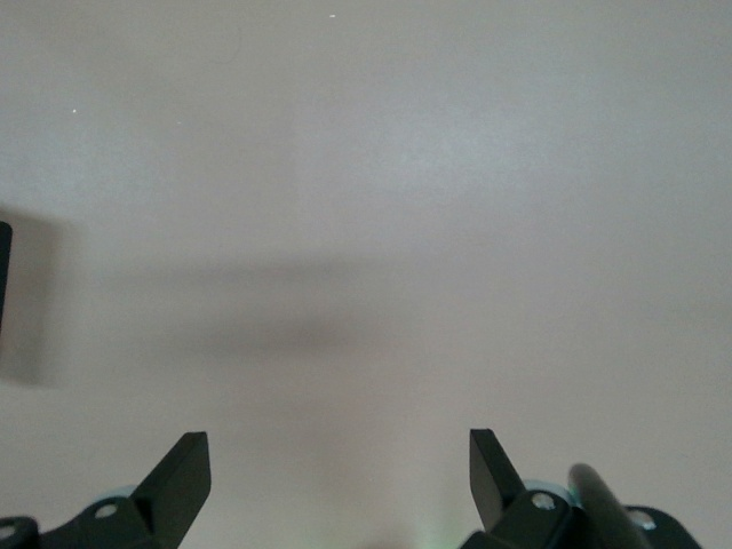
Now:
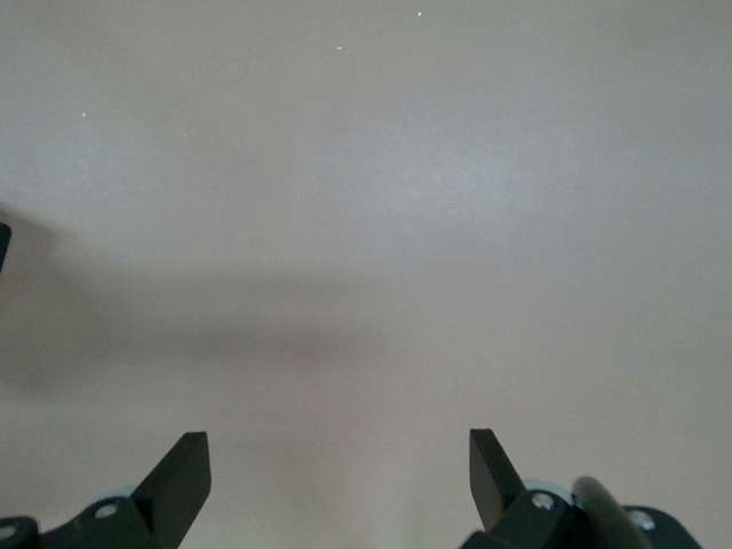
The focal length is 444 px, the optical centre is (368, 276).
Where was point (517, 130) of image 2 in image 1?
[526, 87]
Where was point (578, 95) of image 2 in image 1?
[589, 44]
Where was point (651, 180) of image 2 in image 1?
[671, 127]
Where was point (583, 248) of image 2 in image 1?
[604, 206]
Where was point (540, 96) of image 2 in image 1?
[548, 48]
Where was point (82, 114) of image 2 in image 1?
[73, 110]
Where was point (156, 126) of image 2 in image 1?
[150, 116]
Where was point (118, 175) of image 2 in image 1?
[116, 171]
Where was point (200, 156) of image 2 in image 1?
[199, 143]
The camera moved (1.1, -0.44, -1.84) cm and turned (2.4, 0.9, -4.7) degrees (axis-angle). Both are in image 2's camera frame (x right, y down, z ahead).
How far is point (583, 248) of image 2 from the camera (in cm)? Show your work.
Match in image 1: (604, 206)
Lens distortion: small
Corrected for the turn = (604, 206) rotated by (-2.4, -0.9, 4.7) degrees = (598, 244)
Disparity in x = 598 - 583 = 15 px
Pixels from centre = 598 - 368 = 230 px
Depth = (focal length × move right - pixels from centre × move ahead) / disparity = (444 × 1.1 - 230 × (-1.84)) / 15 = (488.4 - (-423.2)) / 15 = 911.6 / 15 = 60.8 cm
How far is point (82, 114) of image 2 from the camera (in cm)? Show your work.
Match in image 1: (73, 110)
Lens distortion: small
Corrected for the turn = (73, 110) rotated by (-2.4, -0.9, 4.7) degrees = (81, 106)
Disparity in y = 106 - 114 = -8 px, too small to triangulate
Depth by eye ≈ 60.2 cm
